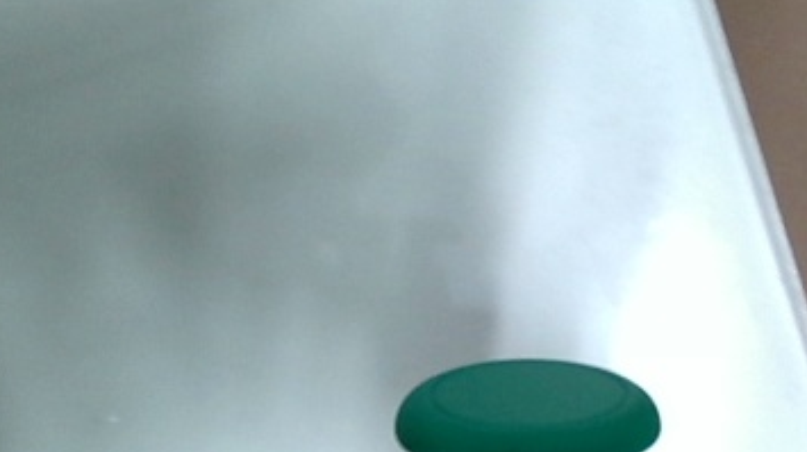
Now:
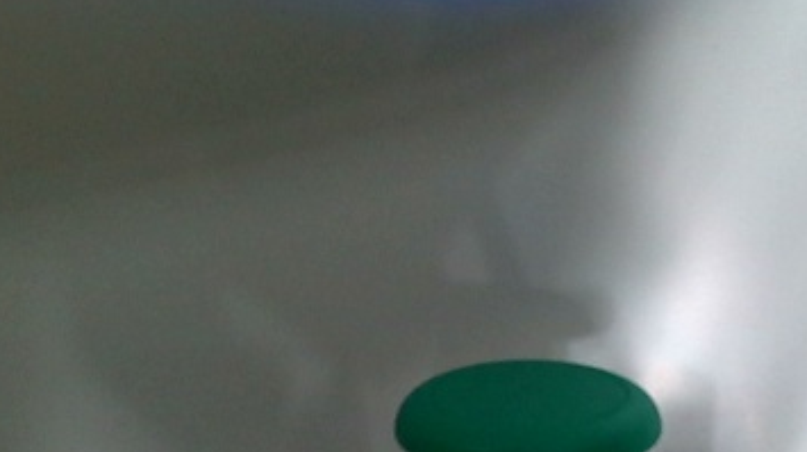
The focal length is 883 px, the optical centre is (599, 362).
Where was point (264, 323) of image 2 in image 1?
[114, 206]
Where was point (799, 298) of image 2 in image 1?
[496, 145]
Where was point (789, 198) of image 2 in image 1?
[479, 76]
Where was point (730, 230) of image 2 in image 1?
[441, 104]
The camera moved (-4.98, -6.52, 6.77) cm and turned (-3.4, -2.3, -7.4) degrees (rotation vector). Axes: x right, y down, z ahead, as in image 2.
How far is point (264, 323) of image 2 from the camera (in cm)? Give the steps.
Same point in image 1: (114, 206)
Lens distortion: small
With the camera's turn undone = (114, 206) rotated by (3.4, 2.3, 7.4) degrees = (180, 96)
Shift in y = 96 - 323 = -227 px
Pixels from centre = 96 - 362 = -266 px
Depth = (focal length * move down - pixels from centre * move ahead) / shift = (883 * (-6.52) - (-266) * 6.77) / (-227) = (-5757.16 - (-1800.82)) / (-227) = -3956.34 / (-227) = 17.4 cm
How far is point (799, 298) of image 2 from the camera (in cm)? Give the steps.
Same point in image 1: (496, 145)
Lens distortion: small
With the camera's turn undone = (496, 145) rotated by (3.4, 2.3, 7.4) degrees = (563, 80)
Shift in x = 563 - 799 = -236 px
Pixels from centre = 563 - 599 = -36 px
Depth = (focal length * move right - pixels from centre * move ahead) / shift = (883 * (-4.98) - (-36) * 6.77) / (-236) = (-4397.34 - (-243.72)) / (-236) = -4153.62 / (-236) = 17.6 cm
